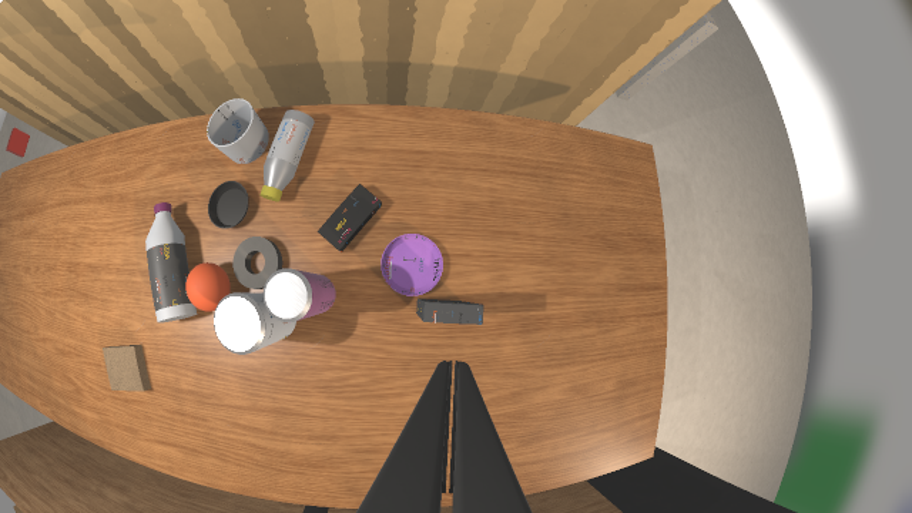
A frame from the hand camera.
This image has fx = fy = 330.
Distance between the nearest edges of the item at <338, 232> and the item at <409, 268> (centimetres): 4.4
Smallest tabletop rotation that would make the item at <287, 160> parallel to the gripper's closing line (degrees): 80
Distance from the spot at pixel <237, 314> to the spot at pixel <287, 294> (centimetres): 6.8
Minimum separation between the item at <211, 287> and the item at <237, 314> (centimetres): 3.6
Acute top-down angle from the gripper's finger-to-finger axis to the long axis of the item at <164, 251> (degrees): 71
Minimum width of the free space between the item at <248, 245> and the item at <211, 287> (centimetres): 1.1
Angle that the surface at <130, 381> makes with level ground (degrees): 0
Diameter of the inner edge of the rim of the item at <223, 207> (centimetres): 6.8
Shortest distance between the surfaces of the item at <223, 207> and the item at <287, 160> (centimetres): 2.3
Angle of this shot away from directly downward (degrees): 12
